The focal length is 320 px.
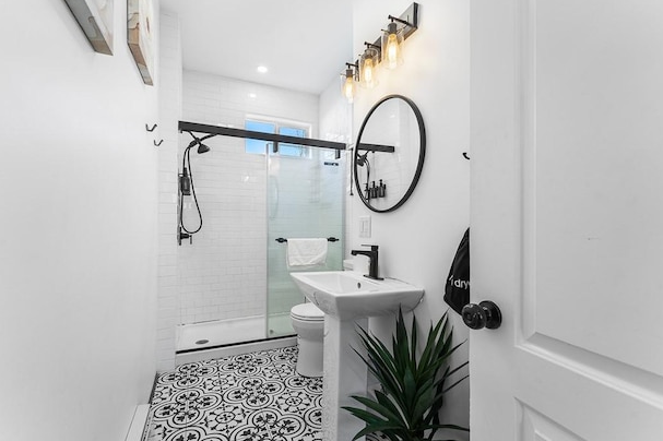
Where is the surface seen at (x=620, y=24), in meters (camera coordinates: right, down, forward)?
(0.43, -0.29, 0.48)

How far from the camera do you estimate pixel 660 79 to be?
43 centimetres

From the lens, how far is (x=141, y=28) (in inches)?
49.6

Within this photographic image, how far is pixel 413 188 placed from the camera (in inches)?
64.9

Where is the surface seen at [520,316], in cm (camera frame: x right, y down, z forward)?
(38, 19, 64)

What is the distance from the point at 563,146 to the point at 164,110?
266cm

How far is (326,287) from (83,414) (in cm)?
104

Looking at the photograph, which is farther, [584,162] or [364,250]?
[364,250]

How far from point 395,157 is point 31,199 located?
157 cm

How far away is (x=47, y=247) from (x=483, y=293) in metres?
0.89

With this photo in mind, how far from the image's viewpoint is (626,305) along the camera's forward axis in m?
0.47

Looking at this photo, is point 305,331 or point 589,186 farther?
point 305,331

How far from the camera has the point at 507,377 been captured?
0.66 metres

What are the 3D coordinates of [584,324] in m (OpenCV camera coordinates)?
(0.42, 0.17, 0.53)

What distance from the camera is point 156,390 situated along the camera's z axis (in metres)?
2.16

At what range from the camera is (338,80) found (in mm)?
3466

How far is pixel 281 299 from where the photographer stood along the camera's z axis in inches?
116

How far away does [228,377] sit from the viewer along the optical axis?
2.36m

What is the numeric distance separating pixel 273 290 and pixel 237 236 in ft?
3.18

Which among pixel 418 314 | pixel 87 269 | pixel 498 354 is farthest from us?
pixel 418 314

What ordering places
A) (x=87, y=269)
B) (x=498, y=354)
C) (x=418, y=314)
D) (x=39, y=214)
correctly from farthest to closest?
1. (x=418, y=314)
2. (x=87, y=269)
3. (x=498, y=354)
4. (x=39, y=214)

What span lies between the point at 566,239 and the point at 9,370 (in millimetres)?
906

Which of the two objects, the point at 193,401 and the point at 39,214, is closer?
the point at 39,214
